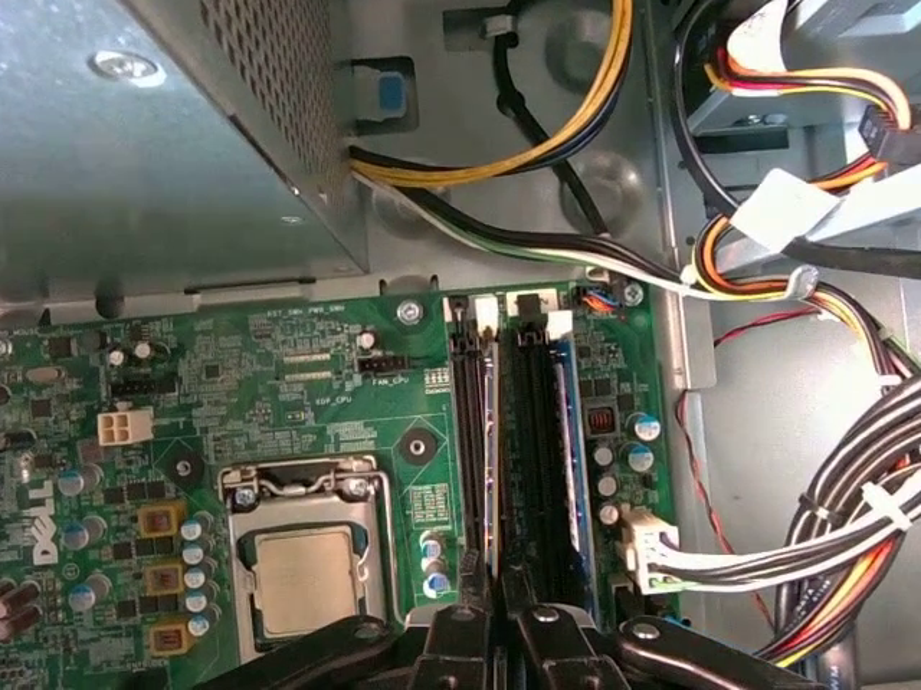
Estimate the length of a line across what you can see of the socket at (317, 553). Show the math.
Physical size ≈ 5.1 cm
Edge pixels: (230, 564), (395, 545)
Size in pixels = sqrt((395 - 230)^2 + (564 - 545)^2) = 166 px
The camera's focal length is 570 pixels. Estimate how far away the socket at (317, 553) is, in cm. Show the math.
Depth = focal length * physical size / size in pixels = 570 * 5.1 / 166 = 17.5 cm
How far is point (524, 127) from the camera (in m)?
0.199
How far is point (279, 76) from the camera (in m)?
0.097
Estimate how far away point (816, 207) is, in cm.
10.9
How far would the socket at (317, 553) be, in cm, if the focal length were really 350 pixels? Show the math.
Depth = focal length * physical size / size in pixels = 350 * 5.1 / 166 = 10.8 cm
